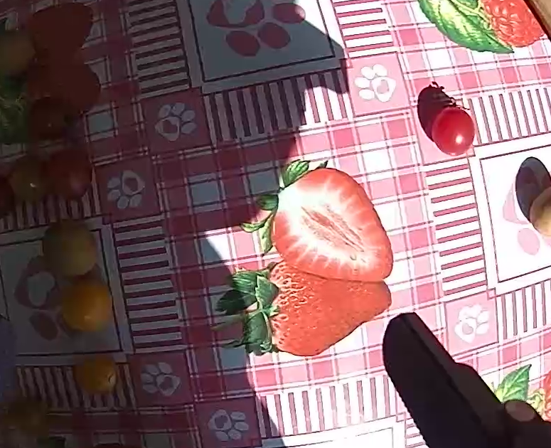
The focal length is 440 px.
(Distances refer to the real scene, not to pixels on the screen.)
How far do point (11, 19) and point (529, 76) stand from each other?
0.29 m

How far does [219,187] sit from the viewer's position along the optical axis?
7.79 inches

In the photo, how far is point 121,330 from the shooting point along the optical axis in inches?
7.78

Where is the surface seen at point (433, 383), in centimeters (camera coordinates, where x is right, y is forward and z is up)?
(3.5, 8.7, -3.5)

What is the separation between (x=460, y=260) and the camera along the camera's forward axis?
0.650ft

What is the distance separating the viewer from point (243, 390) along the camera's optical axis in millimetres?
198

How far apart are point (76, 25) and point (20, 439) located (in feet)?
0.78

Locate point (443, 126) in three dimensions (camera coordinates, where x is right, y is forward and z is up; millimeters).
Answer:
(77, 185, 42)

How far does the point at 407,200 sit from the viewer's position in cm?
19.8

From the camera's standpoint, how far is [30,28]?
0.20 m

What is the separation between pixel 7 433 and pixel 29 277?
0.10 metres

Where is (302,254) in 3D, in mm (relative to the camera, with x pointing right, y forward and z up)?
(12, 197, -14)

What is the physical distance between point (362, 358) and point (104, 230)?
137 mm

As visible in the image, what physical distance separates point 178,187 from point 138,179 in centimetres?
1.9

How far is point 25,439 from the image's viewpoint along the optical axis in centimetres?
19.7

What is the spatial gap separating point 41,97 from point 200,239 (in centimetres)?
11.2

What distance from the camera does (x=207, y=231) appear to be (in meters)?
0.20

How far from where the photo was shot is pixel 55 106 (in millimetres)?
184
